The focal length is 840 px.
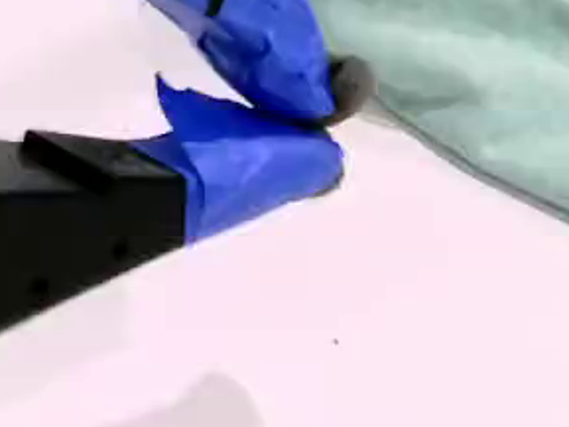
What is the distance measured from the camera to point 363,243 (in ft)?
0.600

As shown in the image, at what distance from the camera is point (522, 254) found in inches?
7.03

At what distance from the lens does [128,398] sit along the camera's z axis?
160 mm

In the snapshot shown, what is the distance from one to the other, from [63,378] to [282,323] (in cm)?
3.9

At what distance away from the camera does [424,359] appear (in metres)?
0.162

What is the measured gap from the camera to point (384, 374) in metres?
0.160

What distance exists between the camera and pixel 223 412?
15.6 cm

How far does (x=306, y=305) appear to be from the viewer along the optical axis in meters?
0.172

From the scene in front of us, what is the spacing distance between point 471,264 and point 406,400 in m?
0.037

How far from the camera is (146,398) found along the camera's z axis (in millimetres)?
160

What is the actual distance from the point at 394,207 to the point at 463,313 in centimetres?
3.4

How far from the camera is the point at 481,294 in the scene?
0.172 m

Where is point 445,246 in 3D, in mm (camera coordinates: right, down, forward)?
(35, 8, 181)

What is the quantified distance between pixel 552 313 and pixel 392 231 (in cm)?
4.0

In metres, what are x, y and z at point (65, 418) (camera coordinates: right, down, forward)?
(-0.036, 0.038, 0.158)

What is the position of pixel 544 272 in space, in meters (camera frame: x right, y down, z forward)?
(0.055, 0.014, 0.175)
